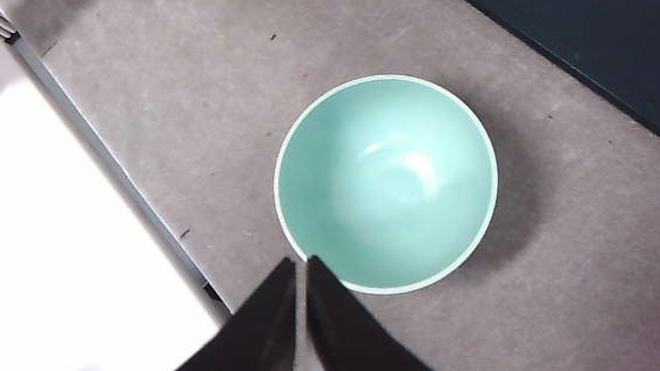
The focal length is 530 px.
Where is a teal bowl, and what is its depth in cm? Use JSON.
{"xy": [386, 175], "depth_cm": 32.9}
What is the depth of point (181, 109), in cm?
40.4
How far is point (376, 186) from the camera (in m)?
0.329
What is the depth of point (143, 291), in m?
0.367
